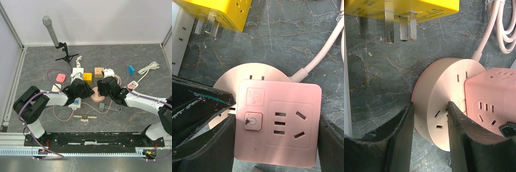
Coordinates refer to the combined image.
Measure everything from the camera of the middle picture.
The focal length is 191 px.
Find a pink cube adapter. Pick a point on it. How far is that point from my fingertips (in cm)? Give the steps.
Where the fingertips would meet: pixel (276, 118), depth ≈ 15.0 cm
Pink cube adapter: pixel (286, 118), depth ≈ 13.1 cm
Forward = object depth - fingertip depth = 13.1 - 15.0 = -1.9 cm
Right of the fingertips ≈ 0.7 cm
Down from the fingertips ≈ -0.2 cm
Straight-line distance = sqrt(forward^2 + right^2 + down^2) = sqrt((-1.9)^2 + 0.7^2 + (-0.2)^2) = 2.0 cm
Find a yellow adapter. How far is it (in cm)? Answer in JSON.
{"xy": [212, 6], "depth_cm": 16.9}
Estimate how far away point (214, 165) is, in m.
0.094
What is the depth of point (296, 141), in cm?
13.1
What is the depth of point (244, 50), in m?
0.226
